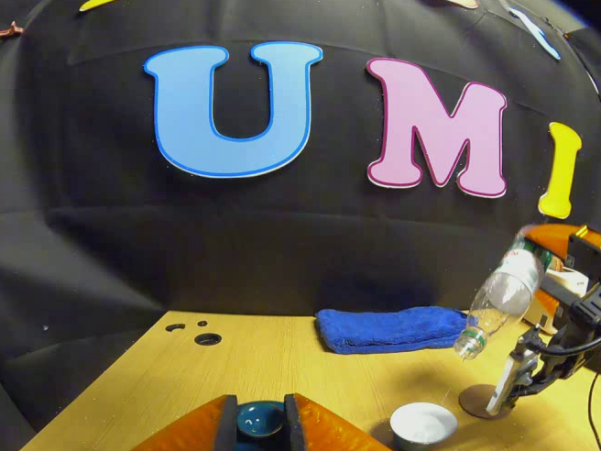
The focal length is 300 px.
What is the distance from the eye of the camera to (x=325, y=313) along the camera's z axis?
2.071ft

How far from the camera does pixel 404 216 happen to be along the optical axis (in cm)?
57.5

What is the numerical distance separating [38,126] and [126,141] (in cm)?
25.0

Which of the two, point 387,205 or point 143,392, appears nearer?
point 143,392

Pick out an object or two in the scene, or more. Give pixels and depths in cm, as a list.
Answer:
- white teacup (421, 423): 23.4 cm
- round brown coaster (476, 401): 30.0 cm
- dark teal teacup lid (258, 420): 10.2 cm

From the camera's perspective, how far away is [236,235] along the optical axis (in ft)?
1.84

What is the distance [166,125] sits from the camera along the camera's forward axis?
1.520 ft

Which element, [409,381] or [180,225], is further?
[180,225]

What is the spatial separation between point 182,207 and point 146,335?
0.31 m

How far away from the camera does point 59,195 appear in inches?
18.26

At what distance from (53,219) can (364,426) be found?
0.72m

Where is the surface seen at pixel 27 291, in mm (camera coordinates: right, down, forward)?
(-586, 139, 412)

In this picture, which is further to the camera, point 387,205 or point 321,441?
point 387,205

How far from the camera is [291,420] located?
9.5cm

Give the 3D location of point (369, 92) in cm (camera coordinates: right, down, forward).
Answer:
(14.4, -29.9, 51.4)

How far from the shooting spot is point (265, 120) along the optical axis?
1.633 feet

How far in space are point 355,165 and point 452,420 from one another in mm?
487

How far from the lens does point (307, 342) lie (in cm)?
53.5
